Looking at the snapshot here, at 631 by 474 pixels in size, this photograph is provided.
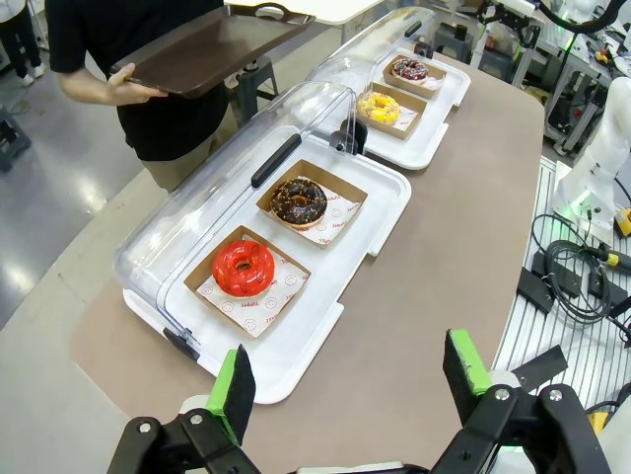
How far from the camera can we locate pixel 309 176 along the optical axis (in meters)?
0.636

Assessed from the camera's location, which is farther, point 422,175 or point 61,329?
point 61,329

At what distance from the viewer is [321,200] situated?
23.25 inches

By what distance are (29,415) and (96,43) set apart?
61.25 inches

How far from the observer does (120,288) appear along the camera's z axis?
0.525 metres

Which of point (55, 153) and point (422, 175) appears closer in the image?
point (422, 175)

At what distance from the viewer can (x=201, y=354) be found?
45.3 cm

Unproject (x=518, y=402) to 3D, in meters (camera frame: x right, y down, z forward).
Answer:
(0.062, 0.049, 0.088)

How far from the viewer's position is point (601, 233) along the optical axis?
0.778 m

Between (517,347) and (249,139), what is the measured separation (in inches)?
25.57

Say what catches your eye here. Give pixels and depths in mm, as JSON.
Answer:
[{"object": "red donut", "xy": [244, 266], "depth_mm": 518}]

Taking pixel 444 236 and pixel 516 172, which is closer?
pixel 444 236

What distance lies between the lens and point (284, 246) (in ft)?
1.860

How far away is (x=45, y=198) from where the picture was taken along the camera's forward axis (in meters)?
1.720

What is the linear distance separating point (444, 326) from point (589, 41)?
270.2cm

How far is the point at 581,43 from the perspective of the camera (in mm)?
1635

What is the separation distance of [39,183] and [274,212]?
82.48 inches

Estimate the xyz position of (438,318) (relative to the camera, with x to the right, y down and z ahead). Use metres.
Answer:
(0.192, 0.118, 0.520)
